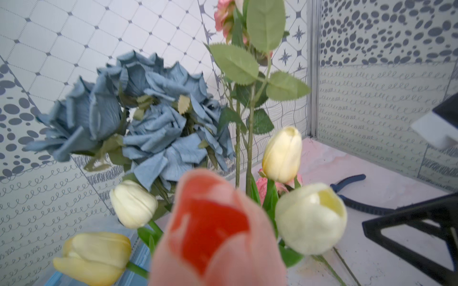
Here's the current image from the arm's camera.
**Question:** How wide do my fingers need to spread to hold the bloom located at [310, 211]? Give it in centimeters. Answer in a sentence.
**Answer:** The bloom located at [310, 211] has a width of 4.2 centimeters.

